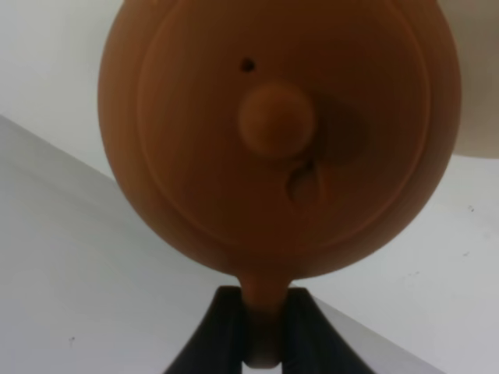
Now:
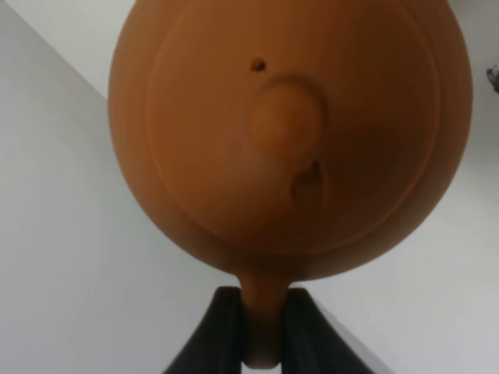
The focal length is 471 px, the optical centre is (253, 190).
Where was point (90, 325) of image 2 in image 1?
out of view
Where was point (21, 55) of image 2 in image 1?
out of view
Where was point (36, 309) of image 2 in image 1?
out of view
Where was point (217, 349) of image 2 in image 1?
on the gripper
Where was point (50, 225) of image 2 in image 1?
out of view
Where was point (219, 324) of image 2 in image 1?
on the gripper
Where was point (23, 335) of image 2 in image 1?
out of view
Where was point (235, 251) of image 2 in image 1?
moved
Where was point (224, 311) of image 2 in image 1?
on the gripper
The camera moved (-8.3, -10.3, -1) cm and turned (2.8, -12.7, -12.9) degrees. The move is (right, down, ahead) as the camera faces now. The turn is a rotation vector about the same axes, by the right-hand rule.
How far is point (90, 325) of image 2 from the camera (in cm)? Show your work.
Same point in image 1: out of view, so can't triangulate
Depth ~ 37.8 cm
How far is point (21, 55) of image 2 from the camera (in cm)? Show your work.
Same point in image 1: out of view, so can't triangulate
Depth ~ 42.1 cm
